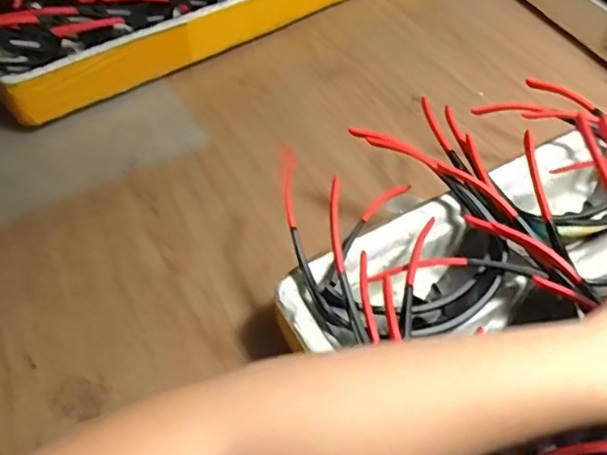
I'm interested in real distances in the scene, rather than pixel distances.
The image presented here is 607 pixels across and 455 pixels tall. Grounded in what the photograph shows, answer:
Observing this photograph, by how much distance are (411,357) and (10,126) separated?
0.513 meters

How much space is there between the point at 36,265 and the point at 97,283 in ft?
0.205

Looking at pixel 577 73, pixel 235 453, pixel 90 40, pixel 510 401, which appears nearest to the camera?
pixel 235 453

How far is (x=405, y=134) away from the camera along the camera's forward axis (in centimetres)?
62.9

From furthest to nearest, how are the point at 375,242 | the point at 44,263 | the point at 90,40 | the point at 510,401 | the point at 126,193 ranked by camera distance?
1. the point at 90,40
2. the point at 126,193
3. the point at 44,263
4. the point at 375,242
5. the point at 510,401

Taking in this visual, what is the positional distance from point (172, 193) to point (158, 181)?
26 millimetres

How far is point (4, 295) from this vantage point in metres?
0.471

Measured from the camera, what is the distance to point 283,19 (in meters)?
0.730

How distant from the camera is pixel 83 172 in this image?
572 millimetres

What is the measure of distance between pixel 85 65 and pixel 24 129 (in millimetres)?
90

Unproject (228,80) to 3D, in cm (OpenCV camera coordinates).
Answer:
(-8.8, -17.6, 67.2)

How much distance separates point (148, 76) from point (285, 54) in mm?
170

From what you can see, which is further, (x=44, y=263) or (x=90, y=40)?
(x=90, y=40)

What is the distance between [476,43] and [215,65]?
34.4 cm

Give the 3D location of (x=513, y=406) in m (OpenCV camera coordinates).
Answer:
(0.091, 0.077, 0.242)

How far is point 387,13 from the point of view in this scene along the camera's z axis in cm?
71.6

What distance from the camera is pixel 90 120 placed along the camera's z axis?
615mm

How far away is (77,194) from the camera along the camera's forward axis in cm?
55.4

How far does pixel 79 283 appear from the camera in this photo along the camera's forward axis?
1.559 ft

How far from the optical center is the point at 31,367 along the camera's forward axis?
43.5 cm

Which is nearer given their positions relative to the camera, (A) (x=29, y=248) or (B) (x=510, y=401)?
(B) (x=510, y=401)

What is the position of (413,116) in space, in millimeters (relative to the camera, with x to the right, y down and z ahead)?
(127, -128, 636)

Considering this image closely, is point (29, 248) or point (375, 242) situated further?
point (29, 248)
